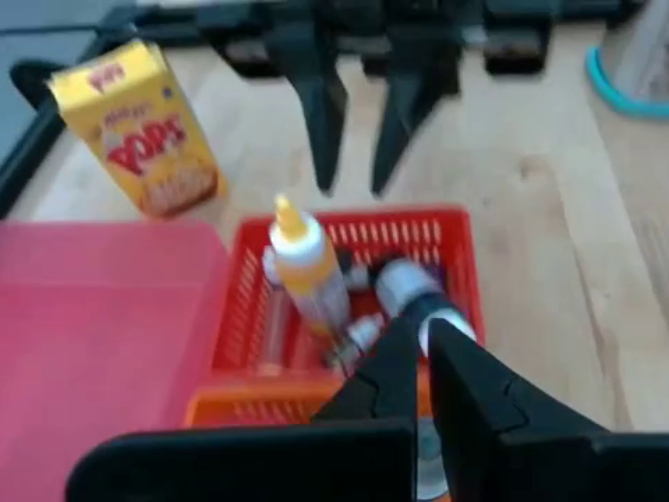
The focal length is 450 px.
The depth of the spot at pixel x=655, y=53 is 35 centimeters.
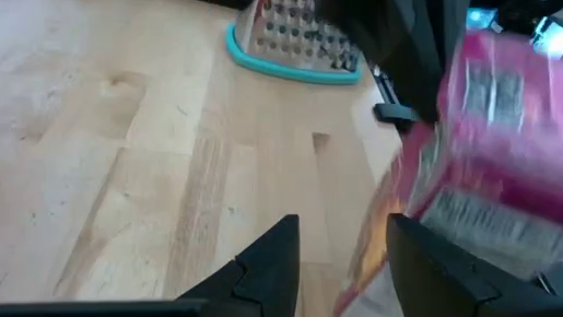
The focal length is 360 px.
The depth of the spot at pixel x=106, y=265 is 18 centimeters.
